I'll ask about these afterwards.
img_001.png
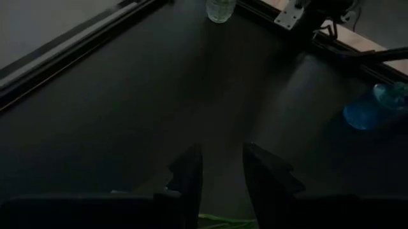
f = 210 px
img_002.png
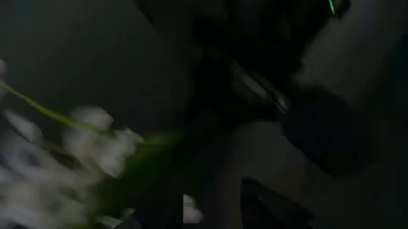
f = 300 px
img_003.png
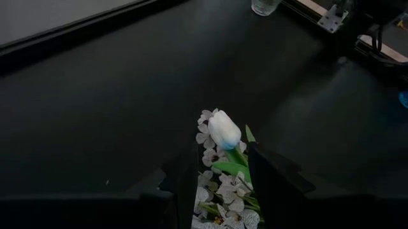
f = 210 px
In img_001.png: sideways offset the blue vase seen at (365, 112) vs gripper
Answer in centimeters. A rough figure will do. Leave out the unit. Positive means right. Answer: +31
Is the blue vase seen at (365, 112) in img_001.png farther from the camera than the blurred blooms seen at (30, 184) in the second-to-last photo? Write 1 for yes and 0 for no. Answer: 1
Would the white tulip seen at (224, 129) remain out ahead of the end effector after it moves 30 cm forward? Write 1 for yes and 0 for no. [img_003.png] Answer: 0
